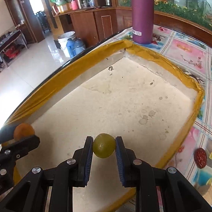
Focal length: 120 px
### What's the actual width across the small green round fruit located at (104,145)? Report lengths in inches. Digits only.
0.9

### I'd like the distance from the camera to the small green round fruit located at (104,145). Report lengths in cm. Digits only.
10.9

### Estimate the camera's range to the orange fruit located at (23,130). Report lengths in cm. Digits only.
12.2

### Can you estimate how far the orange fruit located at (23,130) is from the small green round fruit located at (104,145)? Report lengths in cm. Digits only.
10.5

